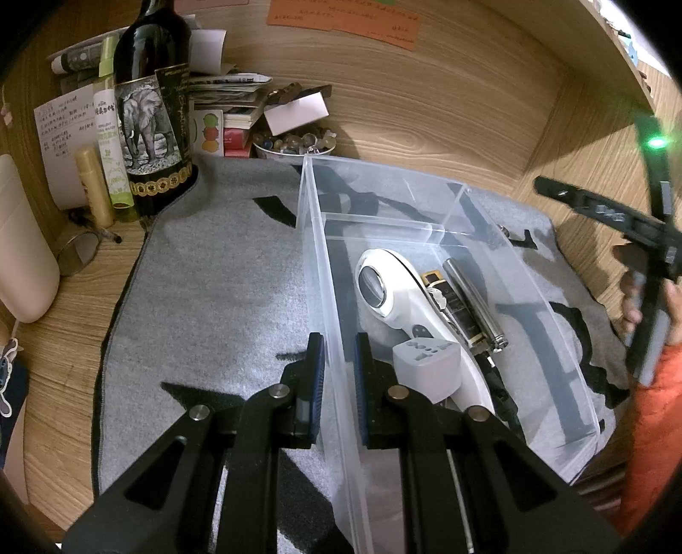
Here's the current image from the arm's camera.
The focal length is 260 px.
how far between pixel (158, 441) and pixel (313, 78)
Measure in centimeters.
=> 39.9 centimeters
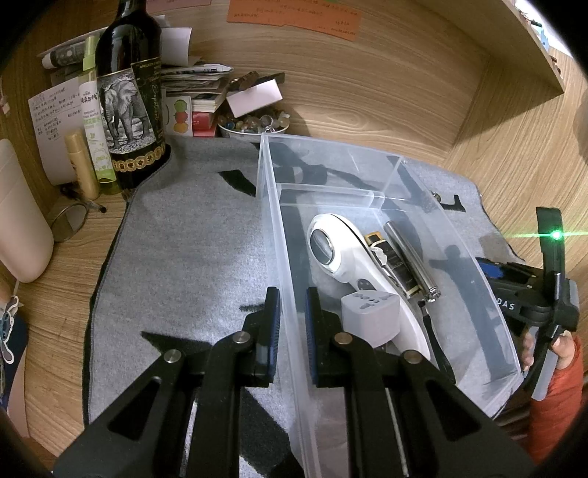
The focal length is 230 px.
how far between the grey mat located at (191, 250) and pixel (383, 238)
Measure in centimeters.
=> 18.8 centimeters
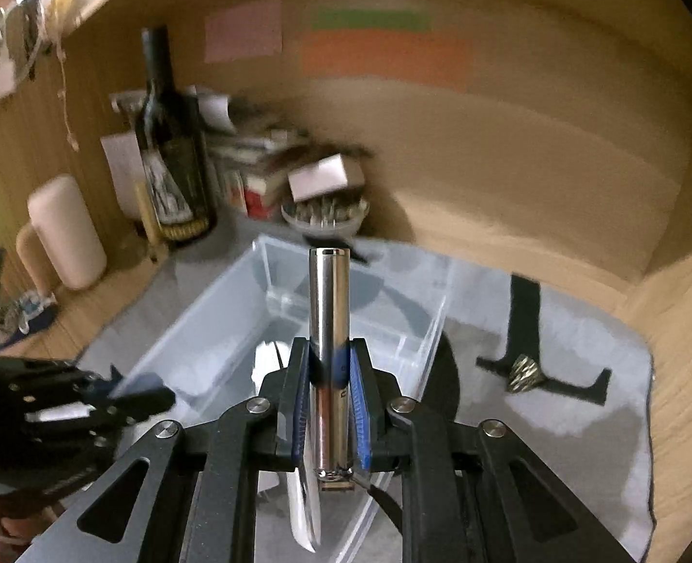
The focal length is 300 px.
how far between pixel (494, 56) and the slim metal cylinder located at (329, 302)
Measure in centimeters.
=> 31.7 centimeters
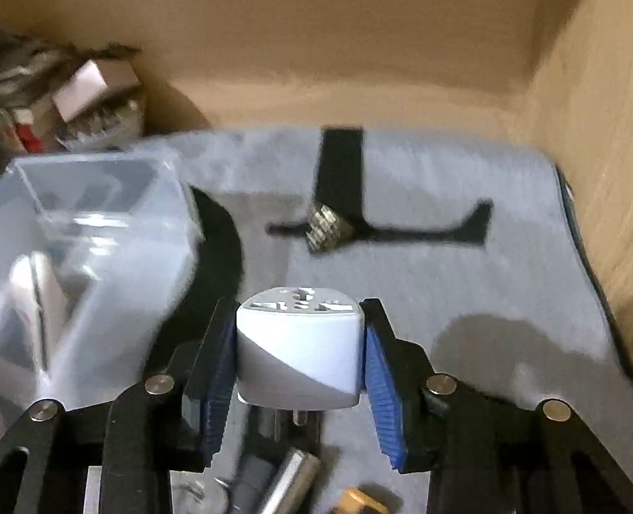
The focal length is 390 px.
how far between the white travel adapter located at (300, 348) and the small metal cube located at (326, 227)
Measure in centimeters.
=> 16.6 centimeters
